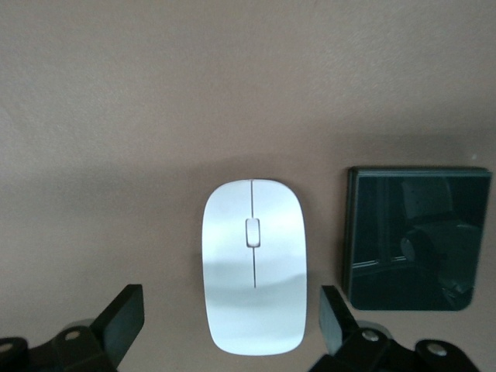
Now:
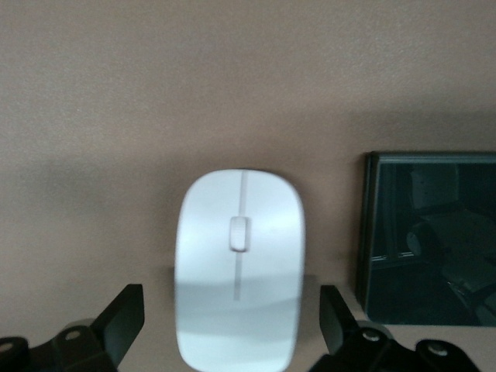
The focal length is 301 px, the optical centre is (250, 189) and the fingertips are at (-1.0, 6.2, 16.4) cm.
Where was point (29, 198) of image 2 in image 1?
[64, 206]
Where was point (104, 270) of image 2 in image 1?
[127, 267]
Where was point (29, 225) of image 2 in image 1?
[63, 229]
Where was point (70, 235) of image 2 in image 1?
[98, 237]
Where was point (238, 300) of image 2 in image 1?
[254, 288]
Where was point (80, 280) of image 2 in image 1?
[106, 276]
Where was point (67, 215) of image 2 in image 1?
[96, 220]
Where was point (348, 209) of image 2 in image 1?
[334, 214]
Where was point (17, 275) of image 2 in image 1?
[50, 271]
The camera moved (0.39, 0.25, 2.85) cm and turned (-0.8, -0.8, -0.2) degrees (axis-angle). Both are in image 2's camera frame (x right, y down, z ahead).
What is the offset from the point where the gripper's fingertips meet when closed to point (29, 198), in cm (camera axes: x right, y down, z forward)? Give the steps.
In image 1: (64, 206)
Lens distortion: small
Corrected for the turn = (64, 206) rotated by (0.8, 0.8, 0.2) degrees = (70, 201)
Shift in x = 70 - 29 = 41 px
Pixels from centre = 70 - 250 = -180 px
Depth = (focal length * move right - pixels from centre * move ahead) / shift = (301 * 0.39 - (-180) * 2.85) / 41 = (117.39 - (-513)) / 41 = 630.39 / 41 = 15.4 cm
Right of the camera = (x - centre x) * depth / focal length = (29 - 250) * 15.4 / 301 = -11.3 cm
Down from the camera = (y - centre y) * depth / focal length = (198 - 189) * 15.4 / 301 = 0.5 cm
Offset = (right, down, depth) - fingertips = (-11.3, 0.5, 15.4) - (-1.0, 6.2, 16.4) = (-10.3, -5.7, -1.0) cm
Between the fingers? no
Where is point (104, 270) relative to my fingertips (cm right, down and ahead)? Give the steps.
In image 1: (127, 267)
Lens distortion: small
Corrected for the turn = (127, 267) rotated by (0.8, 0.8, 0.2) degrees = (132, 262)
Shift in x = 132 - 104 = 28 px
Pixels from centre = 132 - 250 = -118 px
Depth = (focal length * move right - pixels from centre * move ahead) / shift = (301 * 0.39 - (-118) * 2.85) / 28 = (117.39 - (-336.3)) / 28 = 453.69 / 28 = 16.2 cm
Right of the camera = (x - centre x) * depth / focal length = (104 - 250) * 16.2 / 301 = -7.9 cm
Down from the camera = (y - centre y) * depth / focal length = (270 - 189) * 16.2 / 301 = 4.4 cm
Offset = (right, down, depth) - fingertips = (-7.9, 4.4, 16.2) - (-1.0, 6.2, 16.4) = (-6.9, -1.8, -0.2) cm
Between the fingers? no
